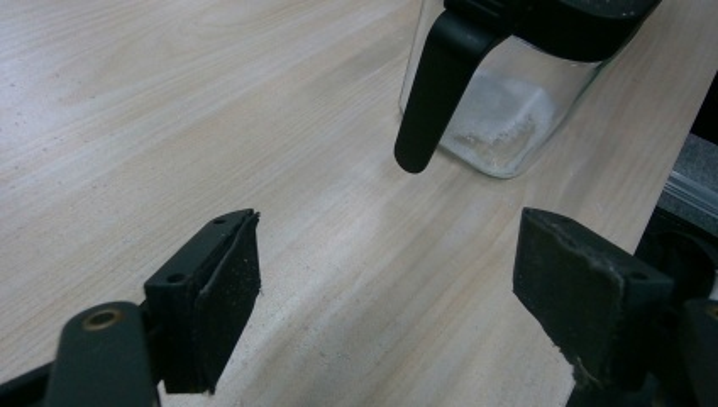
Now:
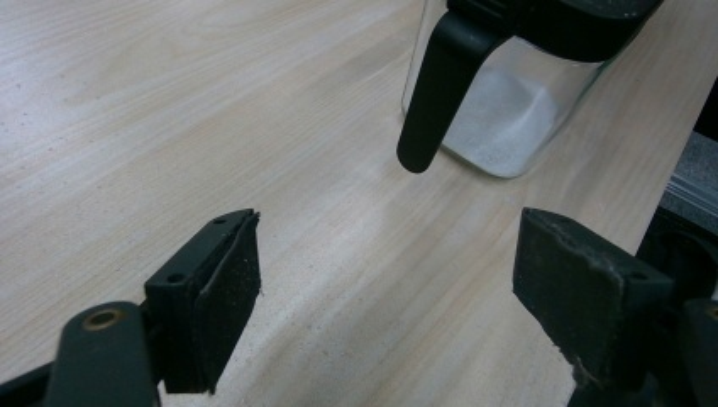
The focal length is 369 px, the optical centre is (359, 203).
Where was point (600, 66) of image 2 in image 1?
[598, 66]
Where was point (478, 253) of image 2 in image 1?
[476, 254]
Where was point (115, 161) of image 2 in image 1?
[111, 162]
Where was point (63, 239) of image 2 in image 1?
[57, 240]
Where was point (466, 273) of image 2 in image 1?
[464, 274]
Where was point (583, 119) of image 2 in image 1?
[581, 119]
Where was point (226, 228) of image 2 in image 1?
on the gripper
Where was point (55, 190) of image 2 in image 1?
[49, 191]
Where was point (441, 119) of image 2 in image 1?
[438, 119]
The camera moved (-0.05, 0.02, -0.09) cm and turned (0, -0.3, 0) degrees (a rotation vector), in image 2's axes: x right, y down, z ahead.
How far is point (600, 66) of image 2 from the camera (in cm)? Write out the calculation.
Match in image 1: (598, 66)
Lens distortion: small
Without the rotation = (598, 66) rotated by (0, 0.3, 0) degrees = (601, 66)
Disparity in x = 601 - 600 = 1 px, too small to triangulate
Estimated depth ≈ 12.7 cm
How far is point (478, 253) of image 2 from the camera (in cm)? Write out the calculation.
Match in image 1: (476, 254)
Lens distortion: small
Without the rotation = (476, 254) rotated by (0, 0.3, 0) degrees = (478, 254)
Disparity in y = 254 - 253 = 1 px, too small to triangulate
Estimated depth ≈ 15.3 cm
